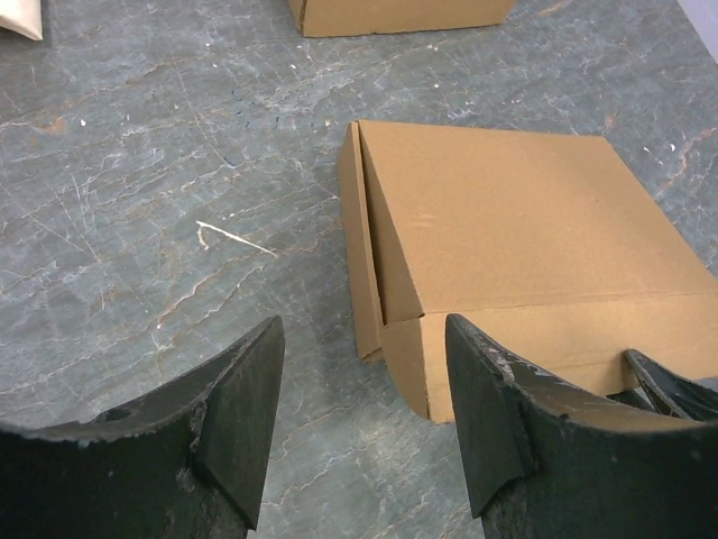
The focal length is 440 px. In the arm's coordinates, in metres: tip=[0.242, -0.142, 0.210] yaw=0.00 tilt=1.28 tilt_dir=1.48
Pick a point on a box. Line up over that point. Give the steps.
Box: at (320, 17)
Where the gripper would land: (288, 391)
Gap right in the image ≈ 0.006 m
Gap up in the image ≈ 0.345 m
Image right, in the arm's axes = (cos(yaw), sin(yaw)) = (cos(0.00), sin(0.00)) = (1.000, 0.000)
Image up, in the arm's axes = (-sin(yaw), cos(yaw)) = (0.000, 1.000)
Move = gap right × image right + gap up × image up = 0.006 × (1.000, 0.000) + 0.345 × (0.000, 1.000) = (0.006, 0.345) m
Target = tip + move = (0.242, -0.142) + (0.006, 0.345) = (0.248, 0.203) m
Length of the move = √(0.006² + 0.345²) = 0.345 m
Lined up to begin with (within 0.02 m)? 0.345 ≥ 0.02, so no
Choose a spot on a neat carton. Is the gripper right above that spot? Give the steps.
Neat carton: at (530, 235)
Where the gripper would land: (288, 391)
Gap right in the image ≈ 0.152 m
Gap up in the image ≈ 0.099 m
Image right, in the arm's axes = (cos(yaw), sin(yaw)) = (cos(0.00), sin(0.00)) = (1.000, 0.000)
Image up, in the arm's axes = (-sin(yaw), cos(yaw)) = (0.000, 1.000)
Move = gap right × image right + gap up × image up = 0.152 × (1.000, 0.000) + 0.099 × (0.000, 1.000) = (0.152, 0.099) m
Target = tip + move = (0.242, -0.142) + (0.152, 0.099) = (0.394, -0.043) m
Length of the move = √(0.152² + 0.099²) = 0.181 m
Lined up (within 0.02 m)? 0.181 ≥ 0.02, so no
